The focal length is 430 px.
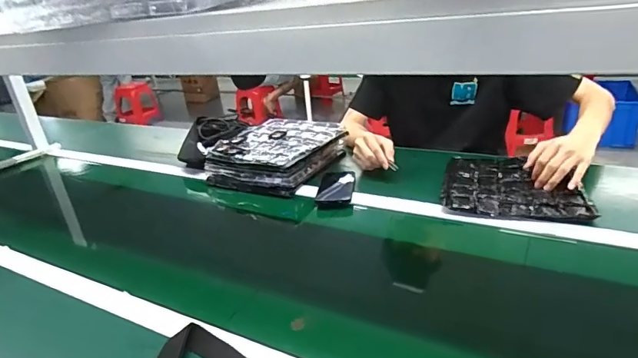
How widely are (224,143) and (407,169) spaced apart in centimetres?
47.9

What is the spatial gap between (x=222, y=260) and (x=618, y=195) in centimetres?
174.0

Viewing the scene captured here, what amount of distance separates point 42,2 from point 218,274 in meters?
1.787

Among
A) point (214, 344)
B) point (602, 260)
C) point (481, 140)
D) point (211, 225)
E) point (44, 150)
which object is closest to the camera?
point (214, 344)

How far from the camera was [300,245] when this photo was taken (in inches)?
85.49

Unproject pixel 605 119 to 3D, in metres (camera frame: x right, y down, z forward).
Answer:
(0.646, -0.135, 0.982)

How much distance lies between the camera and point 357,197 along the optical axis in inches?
37.05

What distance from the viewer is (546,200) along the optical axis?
833 mm

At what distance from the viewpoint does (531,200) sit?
2.754 ft

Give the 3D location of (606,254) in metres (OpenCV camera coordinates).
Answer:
(0.453, 0.119, 0.685)

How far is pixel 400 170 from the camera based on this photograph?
1117mm

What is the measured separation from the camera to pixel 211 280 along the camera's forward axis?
2.179 meters

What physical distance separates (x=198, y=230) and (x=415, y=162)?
4.363 feet

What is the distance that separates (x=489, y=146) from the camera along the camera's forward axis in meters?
1.200

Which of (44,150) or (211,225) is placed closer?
(44,150)

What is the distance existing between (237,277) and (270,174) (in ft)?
4.416

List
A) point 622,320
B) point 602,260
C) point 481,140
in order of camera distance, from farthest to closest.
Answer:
point 481,140, point 622,320, point 602,260

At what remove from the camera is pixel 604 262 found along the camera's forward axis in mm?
686

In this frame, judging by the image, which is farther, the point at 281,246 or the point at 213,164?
the point at 281,246

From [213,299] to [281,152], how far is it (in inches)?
55.50

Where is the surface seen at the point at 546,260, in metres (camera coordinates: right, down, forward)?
(0.387, 0.139, 0.739)

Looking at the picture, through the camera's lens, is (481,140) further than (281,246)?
No

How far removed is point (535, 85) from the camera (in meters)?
1.104
